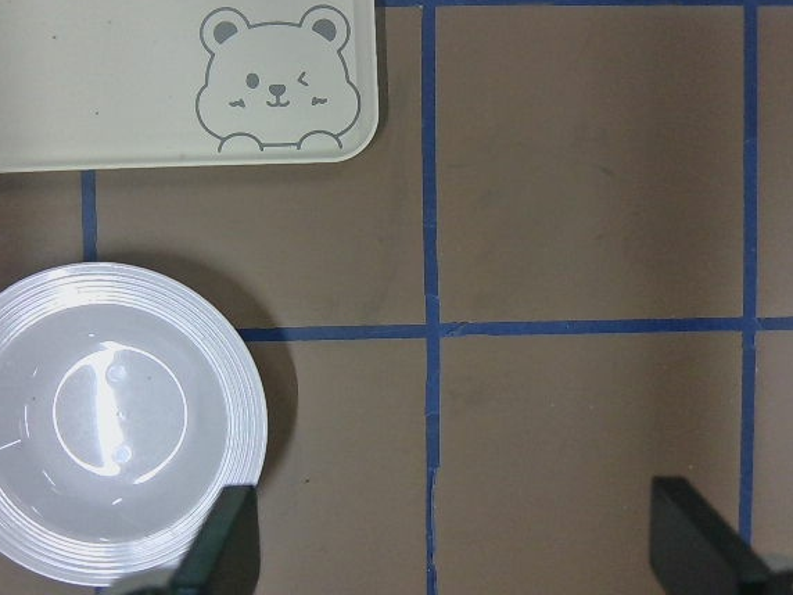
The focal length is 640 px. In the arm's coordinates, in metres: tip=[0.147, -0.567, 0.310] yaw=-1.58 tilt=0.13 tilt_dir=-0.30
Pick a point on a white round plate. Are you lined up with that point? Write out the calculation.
White round plate: at (111, 407)
Going straight down, the gripper lands at: (404, 348)
Offset right in the picture ≈ -0.212 m
Offset up in the picture ≈ -0.036 m
Picture right, in the arm's axes = (cos(yaw), sin(yaw)) = (cos(-1.58), sin(-1.58)) = (-0.009, -1.000)
Picture up, in the arm's axes = (-sin(yaw), cos(yaw)) = (1.000, -0.009)
Move = offset right × picture right + offset up × picture up = -0.212 × (-0.009, -1.000) + (-0.036) × (1.000, -0.009) = (-0.034, 0.212) m
Goal = tip + move = (0.147, -0.567) + (-0.034, 0.212) = (0.113, -0.355) m
Distance to move = √((-0.034)² + 0.212²) = 0.215 m
Lined up (within 0.02 m)? 0.215 ≥ 0.02, so no
